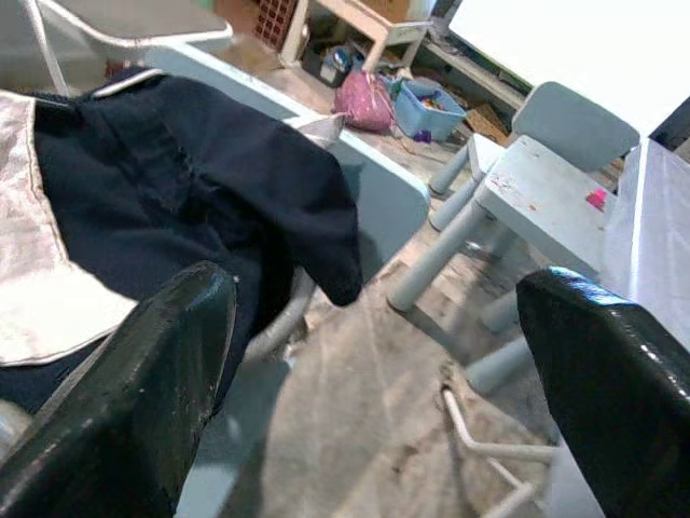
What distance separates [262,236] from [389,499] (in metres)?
0.724

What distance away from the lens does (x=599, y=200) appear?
3.637 ft

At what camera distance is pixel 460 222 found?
101.2cm

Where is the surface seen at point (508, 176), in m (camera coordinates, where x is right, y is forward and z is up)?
(0.381, 1.024, 0.189)

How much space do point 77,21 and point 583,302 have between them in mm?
1049

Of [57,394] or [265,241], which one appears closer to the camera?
[57,394]

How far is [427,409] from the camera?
1026 mm

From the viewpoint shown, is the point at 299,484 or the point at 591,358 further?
the point at 299,484

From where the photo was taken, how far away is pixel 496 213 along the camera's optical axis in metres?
0.951

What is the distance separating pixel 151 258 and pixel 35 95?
0.159m

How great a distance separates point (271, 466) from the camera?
2.686 ft

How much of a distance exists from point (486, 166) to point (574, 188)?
0.312m

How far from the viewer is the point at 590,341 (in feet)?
0.244

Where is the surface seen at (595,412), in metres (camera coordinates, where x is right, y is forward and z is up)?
(0.043, 0.075, -0.027)

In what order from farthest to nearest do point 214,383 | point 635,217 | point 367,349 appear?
point 367,349
point 635,217
point 214,383

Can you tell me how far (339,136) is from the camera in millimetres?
466

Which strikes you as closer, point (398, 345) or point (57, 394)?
point (57, 394)

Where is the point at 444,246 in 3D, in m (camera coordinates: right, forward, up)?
(0.237, 1.055, 0.024)

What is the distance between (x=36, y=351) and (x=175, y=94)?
0.768 ft

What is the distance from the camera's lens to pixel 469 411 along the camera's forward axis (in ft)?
3.517

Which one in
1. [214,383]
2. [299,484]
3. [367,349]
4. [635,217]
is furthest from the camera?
[367,349]

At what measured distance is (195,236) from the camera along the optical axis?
0.348 meters

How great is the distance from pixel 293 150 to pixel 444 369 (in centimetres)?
88.9
